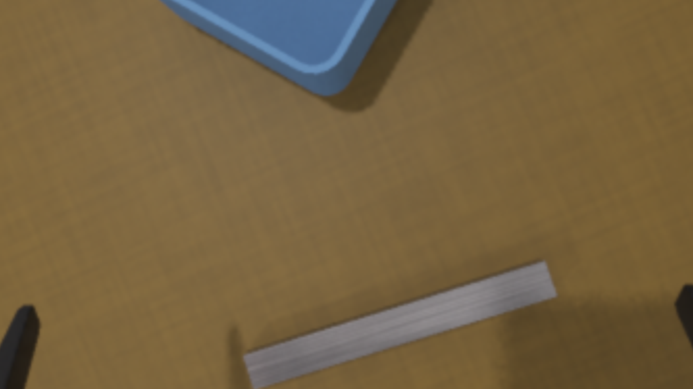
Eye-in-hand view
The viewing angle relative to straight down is 3 degrees.
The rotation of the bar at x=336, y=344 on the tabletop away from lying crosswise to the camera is 18 degrees.
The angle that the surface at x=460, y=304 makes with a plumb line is 90 degrees.
